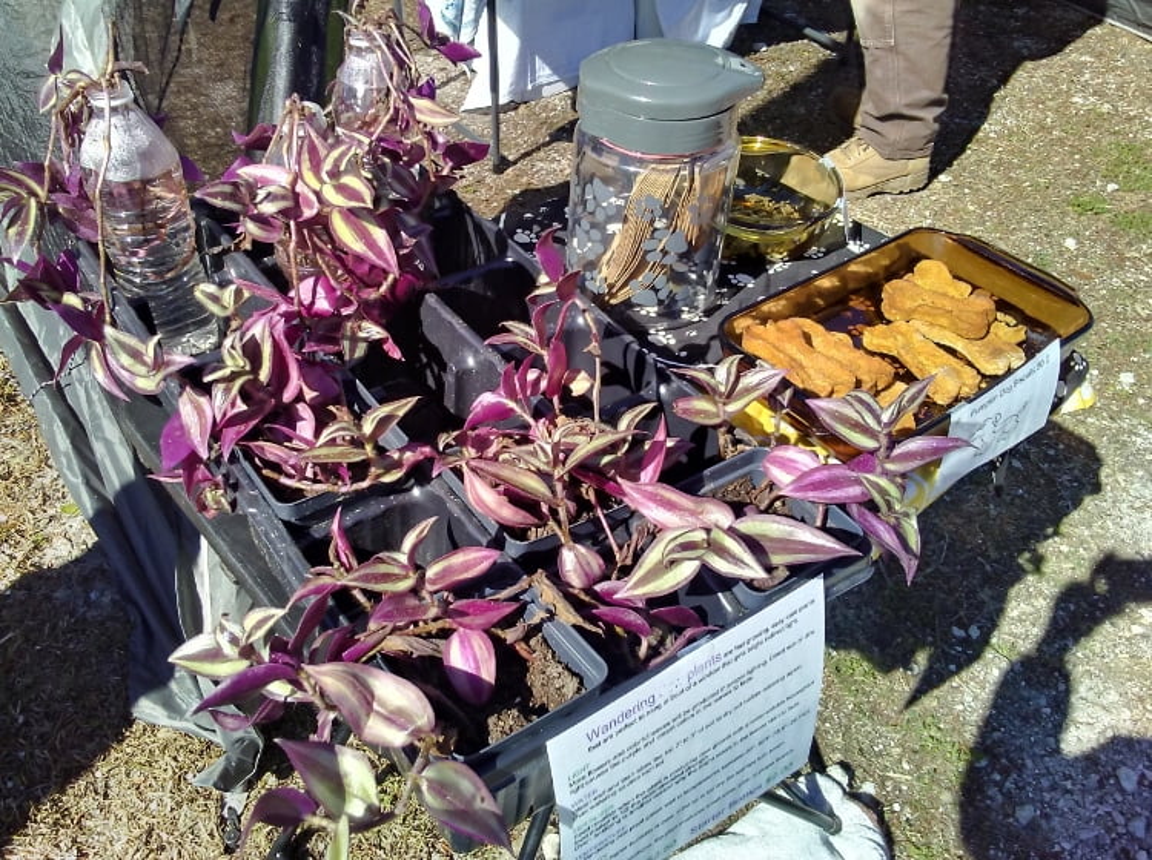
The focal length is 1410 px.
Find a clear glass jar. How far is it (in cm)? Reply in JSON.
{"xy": [650, 228], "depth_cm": 107.8}
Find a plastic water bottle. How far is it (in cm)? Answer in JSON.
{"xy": [148, 220], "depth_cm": 93.9}
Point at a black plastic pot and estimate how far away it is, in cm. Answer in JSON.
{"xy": [357, 525], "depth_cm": 82.3}
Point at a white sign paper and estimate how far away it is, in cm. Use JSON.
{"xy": [1002, 416], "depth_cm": 99.3}
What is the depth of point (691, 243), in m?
1.098
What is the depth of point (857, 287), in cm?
113.9
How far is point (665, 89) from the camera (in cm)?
99.7
